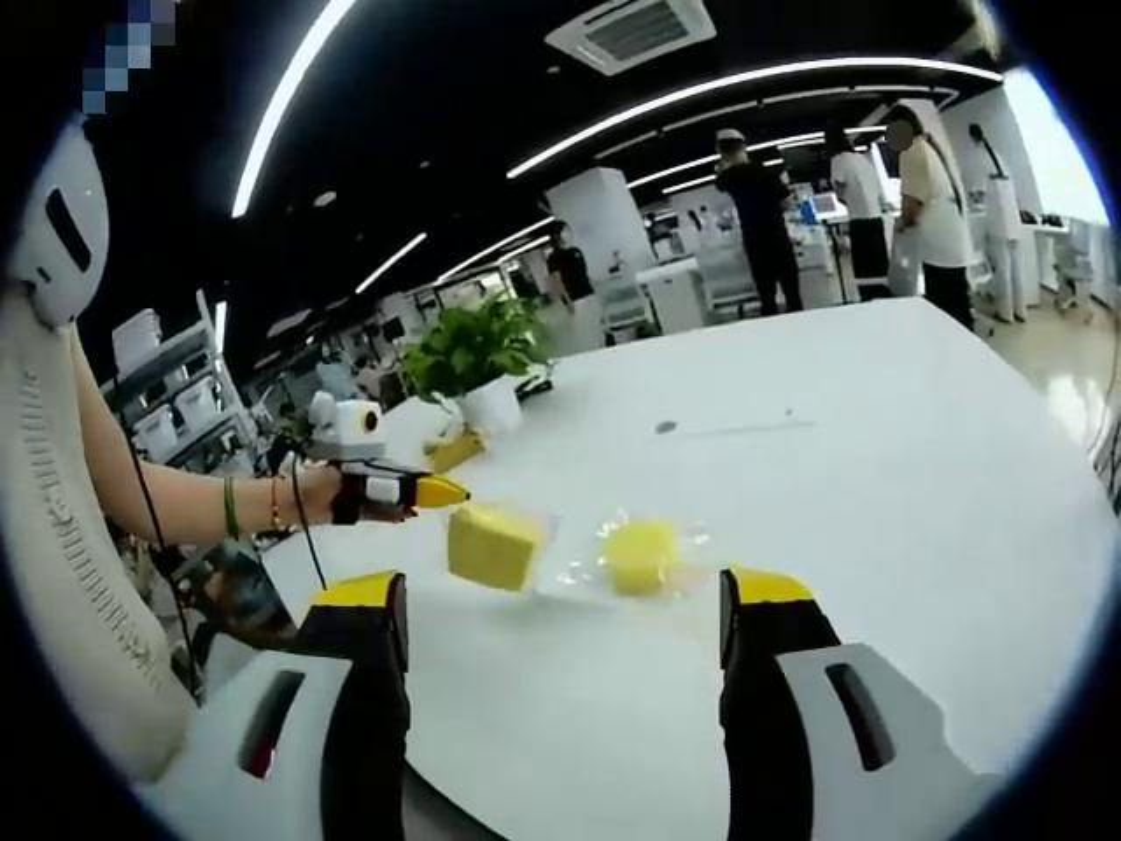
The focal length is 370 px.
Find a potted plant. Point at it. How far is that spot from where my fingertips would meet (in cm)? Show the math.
Where the fingertips would meet: pixel (593, 564), depth ≈ 12.8 cm
Potted plant: pixel (465, 360), depth ≈ 75.8 cm
Ahead = object depth − fingertip depth = 75.8 − 12.8 = 63.0 cm
Right of the fingertips ≈ -21.8 cm
Down from the fingertips ≈ -16.9 cm
Total distance = √(ahead² + right² + down²) = √(63.0² + (-21.8)² + (-16.9)²) = 68.8 cm
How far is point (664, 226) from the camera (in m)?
5.26
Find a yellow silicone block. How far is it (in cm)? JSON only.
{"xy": [493, 542], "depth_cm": 31.6}
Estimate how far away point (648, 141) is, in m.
4.47
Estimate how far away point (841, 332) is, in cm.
65.7
